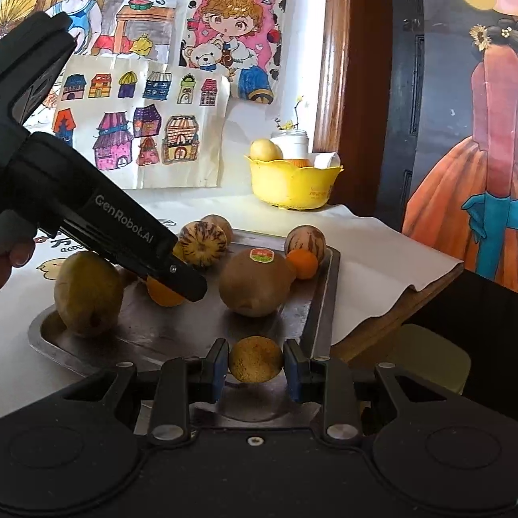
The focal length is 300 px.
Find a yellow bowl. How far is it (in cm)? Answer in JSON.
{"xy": [279, 184], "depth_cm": 56.1}
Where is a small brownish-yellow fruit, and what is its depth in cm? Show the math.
Pixel: (255, 360)
Edges: (256, 336), (256, 382)
Size in pixels = 382 - 336 = 46 px
Actual size ≈ 2.1 cm
Distance from the camera = focal length · actual size / size in pixels = 300 · 2.1 / 46 = 13.7 cm
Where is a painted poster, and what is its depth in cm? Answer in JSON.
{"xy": [233, 38], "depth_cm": 50.9}
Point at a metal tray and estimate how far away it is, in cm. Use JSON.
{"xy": [151, 335], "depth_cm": 20.4}
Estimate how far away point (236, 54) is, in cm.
53.3
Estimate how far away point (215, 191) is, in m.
0.658
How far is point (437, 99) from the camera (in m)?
0.581
